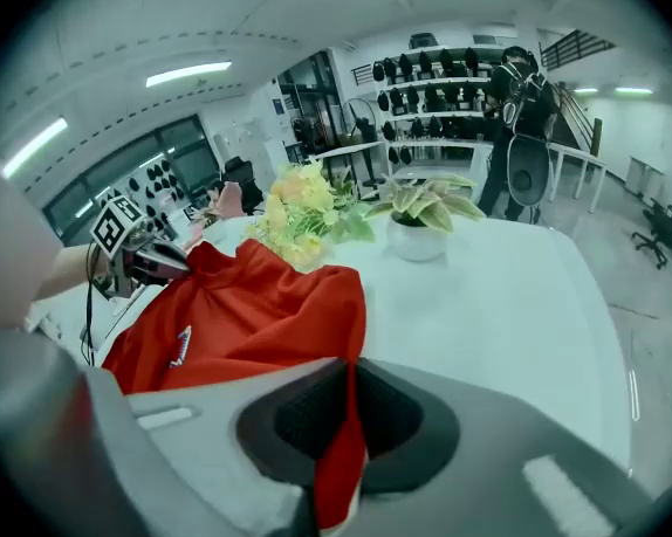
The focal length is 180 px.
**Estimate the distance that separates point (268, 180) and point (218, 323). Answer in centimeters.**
448.2 centimeters or so.

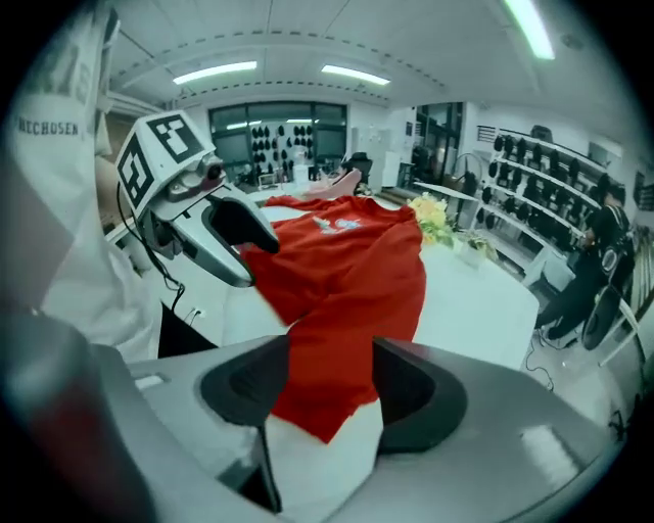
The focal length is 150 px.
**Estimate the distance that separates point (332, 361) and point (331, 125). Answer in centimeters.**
500.0 centimeters or so.

